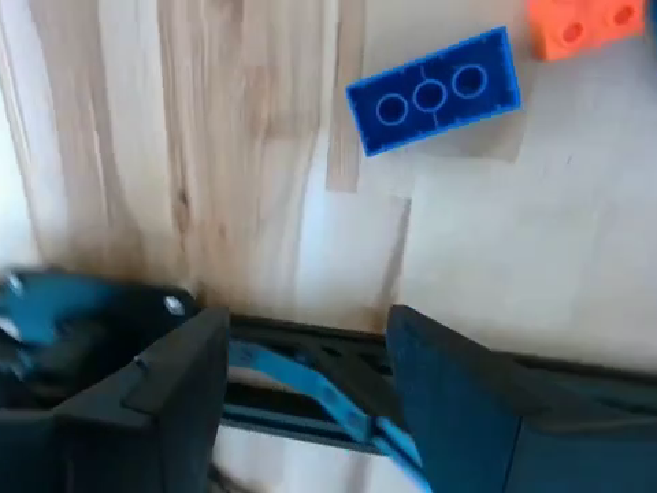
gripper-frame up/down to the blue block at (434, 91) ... 0.055 meters up.
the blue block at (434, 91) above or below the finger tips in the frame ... Above.
